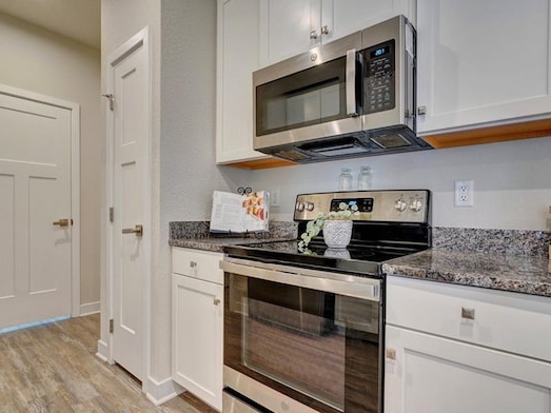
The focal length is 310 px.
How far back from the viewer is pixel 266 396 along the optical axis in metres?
1.27

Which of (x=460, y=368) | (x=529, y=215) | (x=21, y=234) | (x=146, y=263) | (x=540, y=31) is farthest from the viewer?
(x=21, y=234)

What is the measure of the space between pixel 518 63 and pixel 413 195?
0.62m

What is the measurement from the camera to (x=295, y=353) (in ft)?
3.85

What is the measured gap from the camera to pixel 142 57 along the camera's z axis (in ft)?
6.26

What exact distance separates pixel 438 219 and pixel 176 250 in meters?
1.39

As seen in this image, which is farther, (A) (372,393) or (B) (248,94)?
(B) (248,94)

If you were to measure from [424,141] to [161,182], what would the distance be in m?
1.36

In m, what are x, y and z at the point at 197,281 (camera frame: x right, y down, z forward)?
(-0.40, 0.39, 1.61)

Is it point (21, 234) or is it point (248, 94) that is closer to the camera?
point (248, 94)

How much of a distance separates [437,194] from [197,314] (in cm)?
133

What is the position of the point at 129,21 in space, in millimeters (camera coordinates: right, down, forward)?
(-939, -1189, 2044)

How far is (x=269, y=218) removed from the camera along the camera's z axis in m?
2.07

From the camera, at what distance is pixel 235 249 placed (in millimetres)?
1411

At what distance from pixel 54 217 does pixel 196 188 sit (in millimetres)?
1946

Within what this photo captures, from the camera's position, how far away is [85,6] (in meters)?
2.68

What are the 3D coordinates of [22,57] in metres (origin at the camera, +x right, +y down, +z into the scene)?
(-2.27, -1.34, 2.88)

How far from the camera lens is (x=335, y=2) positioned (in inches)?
56.6

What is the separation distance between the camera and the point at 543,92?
3.30 feet

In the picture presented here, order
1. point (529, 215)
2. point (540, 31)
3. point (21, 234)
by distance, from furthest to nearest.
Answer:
1. point (21, 234)
2. point (529, 215)
3. point (540, 31)

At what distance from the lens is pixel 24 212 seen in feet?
9.31

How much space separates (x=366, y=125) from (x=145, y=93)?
1.31 m

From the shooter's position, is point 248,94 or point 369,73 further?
point 248,94
